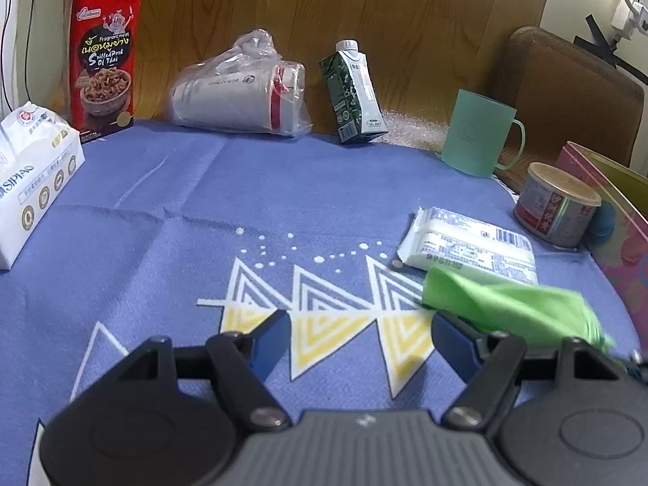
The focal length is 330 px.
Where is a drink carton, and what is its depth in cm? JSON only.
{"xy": [353, 91], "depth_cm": 36.8}
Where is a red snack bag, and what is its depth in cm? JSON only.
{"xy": [106, 58], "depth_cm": 24.3}
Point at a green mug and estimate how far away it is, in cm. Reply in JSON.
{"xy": [481, 141], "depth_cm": 38.4}
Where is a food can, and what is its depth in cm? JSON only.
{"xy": [557, 210], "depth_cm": 27.4}
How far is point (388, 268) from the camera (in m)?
0.211
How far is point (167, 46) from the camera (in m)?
0.356
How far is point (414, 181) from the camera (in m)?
0.335
